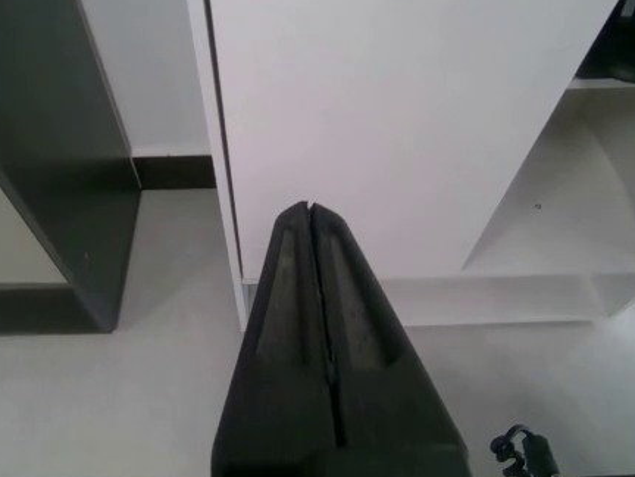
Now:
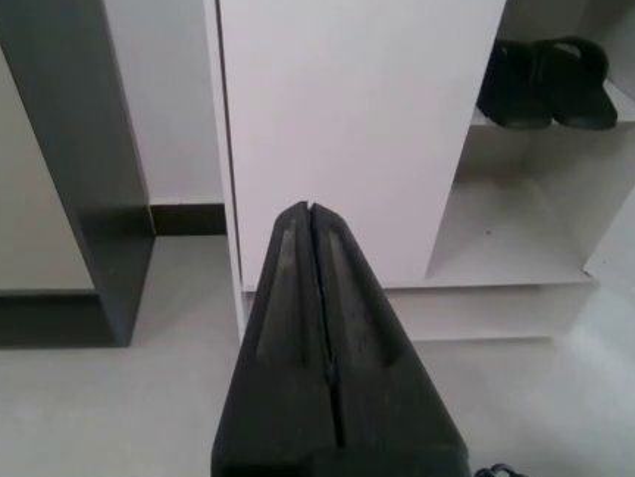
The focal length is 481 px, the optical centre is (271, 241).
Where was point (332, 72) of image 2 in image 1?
[374, 32]
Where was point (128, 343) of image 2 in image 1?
[114, 327]
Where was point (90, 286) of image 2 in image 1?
[62, 277]
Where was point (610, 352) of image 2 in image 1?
out of view
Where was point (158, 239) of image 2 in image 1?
[144, 194]
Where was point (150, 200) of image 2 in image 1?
[132, 152]
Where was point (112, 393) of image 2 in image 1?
[99, 386]
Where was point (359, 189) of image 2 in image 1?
[395, 177]
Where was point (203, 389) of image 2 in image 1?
[201, 381]
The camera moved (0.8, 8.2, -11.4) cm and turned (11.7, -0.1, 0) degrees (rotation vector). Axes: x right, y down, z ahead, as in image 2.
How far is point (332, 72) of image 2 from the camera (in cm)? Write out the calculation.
Match in image 1: (374, 32)
Lens distortion: small
With the camera's turn undone = (374, 32) rotated by (-11.7, 0.1, 0) degrees = (368, 141)
Shift in y = 141 − 72 = 69 px
Pixels from centre = 141 − 241 = -100 px
Depth = (focal length × move down − pixels from centre × move ahead) / shift = (481 × 8.2 − (-100) × (-11.4)) / 69 = (3944.2 − 1140) / 69 = 2804.2 / 69 = 40.6 cm
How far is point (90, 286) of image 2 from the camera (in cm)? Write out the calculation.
Match in image 1: (62, 277)
Lens distortion: small
With the camera's turn undone = (62, 277) rotated by (-11.7, 0.1, 0) degrees = (55, 379)
Shift in y = 379 − 286 = 93 px
Pixels from centre = 379 − 241 = 138 px
Depth = (focal length × move down − pixels from centre × move ahead) / shift = (481 × 8.2 − 138 × (-11.4)) / 93 = (3944.2 − (-1573.2)) / 93 = 5517.4 / 93 = 59.3 cm
